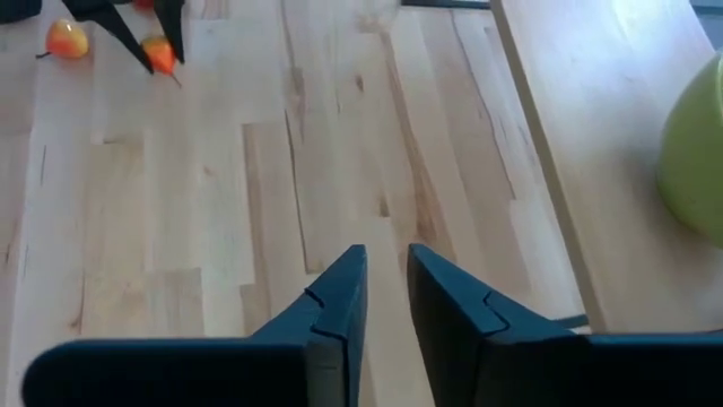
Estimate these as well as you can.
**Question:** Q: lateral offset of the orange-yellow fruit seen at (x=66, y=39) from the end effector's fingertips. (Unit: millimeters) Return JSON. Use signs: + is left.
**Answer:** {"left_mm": 275}

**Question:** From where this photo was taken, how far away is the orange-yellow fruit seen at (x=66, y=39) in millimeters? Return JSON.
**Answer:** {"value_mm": 329}

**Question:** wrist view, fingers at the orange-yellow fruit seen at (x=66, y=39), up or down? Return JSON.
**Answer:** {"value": "up"}

